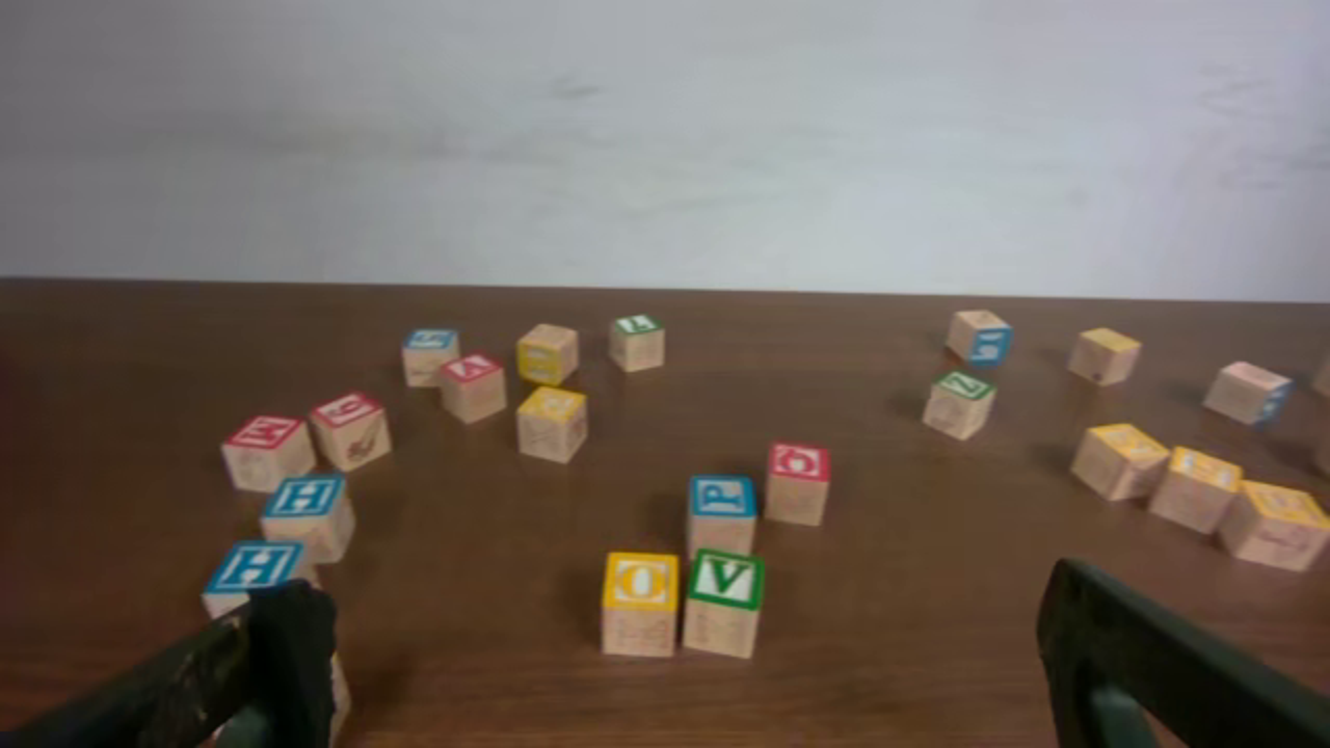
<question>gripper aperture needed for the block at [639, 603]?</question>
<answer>About 2.9 cm, judging by the image.</answer>
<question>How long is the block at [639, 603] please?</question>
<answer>Somewhere around 4.1 cm.</answer>
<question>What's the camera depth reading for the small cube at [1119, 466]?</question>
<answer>That's 37.9 cm.</answer>
